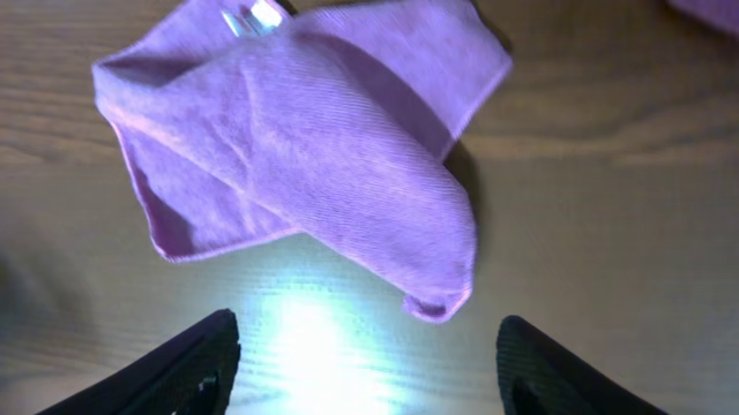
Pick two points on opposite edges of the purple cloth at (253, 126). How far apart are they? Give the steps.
True size ≈ 24.9 cm
Opposite edges: (96, 99), (442, 160)
Size in pixels = √((442 - 96)² + (160 - 99)²) = 351 px
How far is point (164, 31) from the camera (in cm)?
27.1
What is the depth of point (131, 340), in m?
0.310
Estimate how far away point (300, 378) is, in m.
0.287
